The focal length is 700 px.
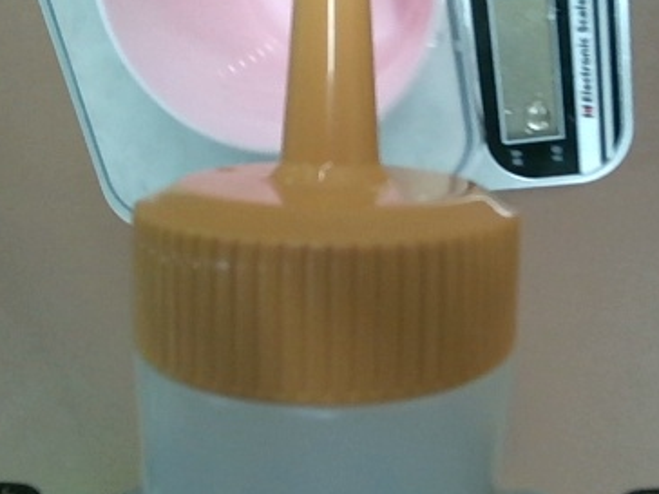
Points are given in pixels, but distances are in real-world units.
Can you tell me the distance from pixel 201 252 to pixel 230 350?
0.013 meters

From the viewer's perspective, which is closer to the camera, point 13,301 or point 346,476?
point 346,476

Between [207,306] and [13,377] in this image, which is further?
[13,377]

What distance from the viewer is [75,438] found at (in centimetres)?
39.2

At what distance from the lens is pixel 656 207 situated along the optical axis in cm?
26.3

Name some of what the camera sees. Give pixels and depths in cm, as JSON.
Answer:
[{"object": "sauce bottle", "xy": [326, 485], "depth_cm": 9.3}]

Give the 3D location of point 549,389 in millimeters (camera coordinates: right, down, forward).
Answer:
(98, 64, 310)

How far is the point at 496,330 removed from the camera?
0.300 meters

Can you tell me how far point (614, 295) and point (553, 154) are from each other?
7.6cm

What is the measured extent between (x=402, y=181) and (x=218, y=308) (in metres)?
0.156

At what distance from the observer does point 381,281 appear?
0.089 m

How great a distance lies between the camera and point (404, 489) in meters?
0.098

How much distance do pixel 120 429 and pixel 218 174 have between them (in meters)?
0.184

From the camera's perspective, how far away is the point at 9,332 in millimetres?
369

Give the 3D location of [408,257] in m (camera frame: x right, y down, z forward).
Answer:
(0.010, 0.001, 0.090)

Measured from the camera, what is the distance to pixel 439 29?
219 millimetres

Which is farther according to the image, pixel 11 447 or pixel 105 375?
pixel 11 447

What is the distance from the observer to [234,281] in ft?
0.289
